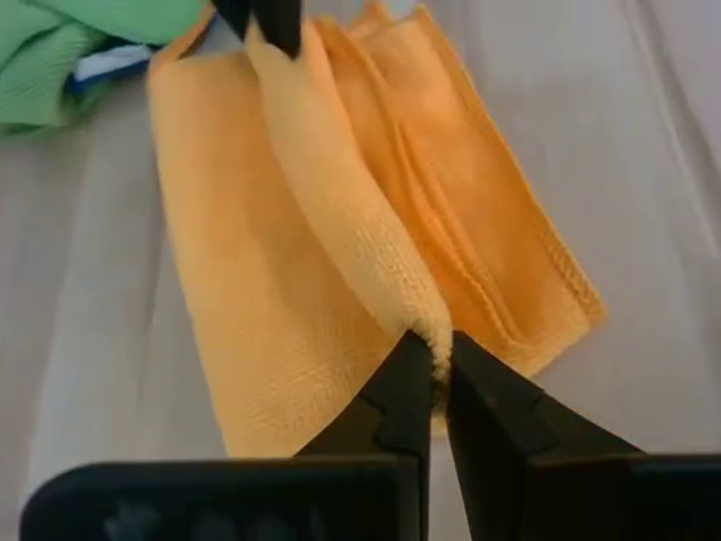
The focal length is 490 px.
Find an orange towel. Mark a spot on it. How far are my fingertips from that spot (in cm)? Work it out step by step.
Where the fingertips would meet: pixel (451, 353), depth ≈ 10.9 cm
Orange towel: pixel (361, 230), depth ≈ 12.7 cm
Ahead = object depth - fingertip depth = 12.7 - 10.9 = 1.8 cm
Right of the fingertips ≈ -2.2 cm
Down from the fingertips ≈ -2.9 cm
Total distance = √(ahead² + right² + down²) = √(1.8² + (-2.2)² + (-2.9)²) = 4.1 cm
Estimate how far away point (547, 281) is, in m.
0.141
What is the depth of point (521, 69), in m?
0.171
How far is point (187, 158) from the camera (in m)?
0.164
